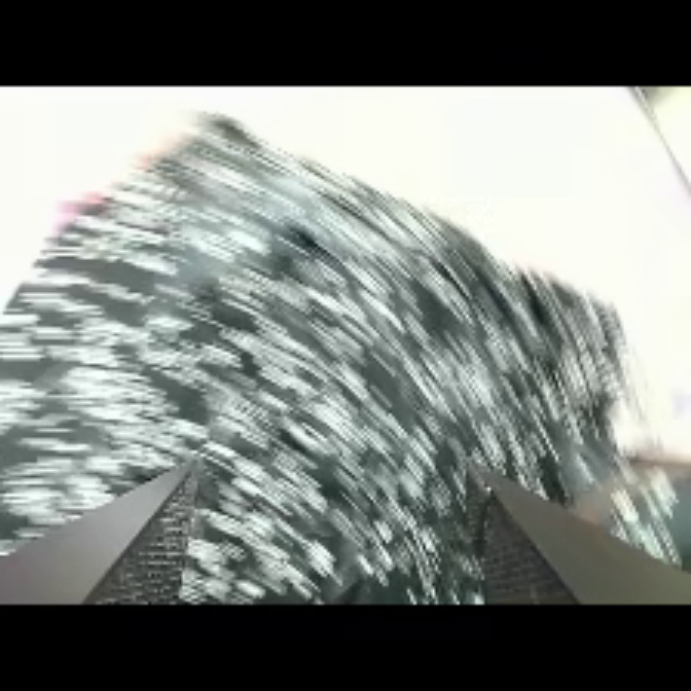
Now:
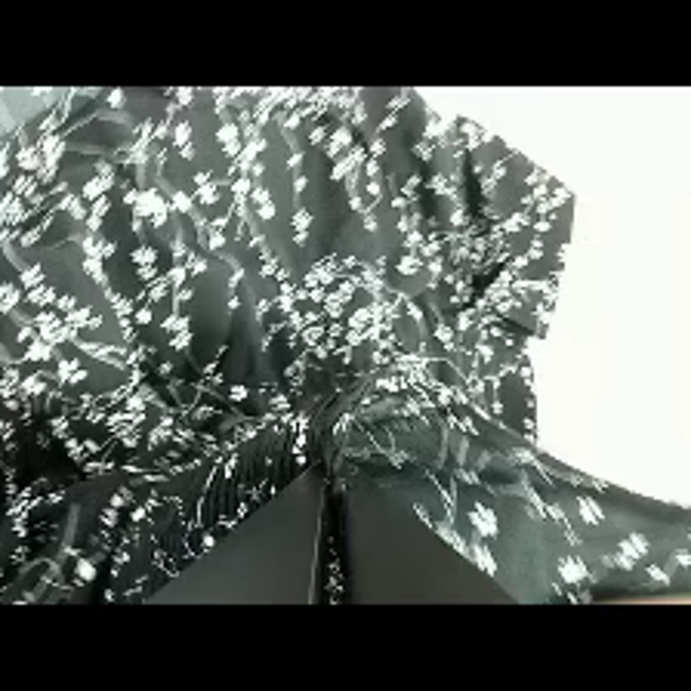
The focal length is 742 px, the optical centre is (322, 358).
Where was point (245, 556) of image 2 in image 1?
on the gripper
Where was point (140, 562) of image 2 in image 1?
on the gripper
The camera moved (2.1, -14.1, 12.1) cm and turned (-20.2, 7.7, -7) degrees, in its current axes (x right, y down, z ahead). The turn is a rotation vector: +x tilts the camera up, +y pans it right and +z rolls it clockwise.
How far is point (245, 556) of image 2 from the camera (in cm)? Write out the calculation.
Match in image 1: it moves with the camera, so can't triangulate
Estimated depth: about 11.4 cm
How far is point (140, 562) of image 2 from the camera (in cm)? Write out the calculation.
Match in image 1: it moves with the camera, so can't triangulate
Estimated depth: about 11.0 cm
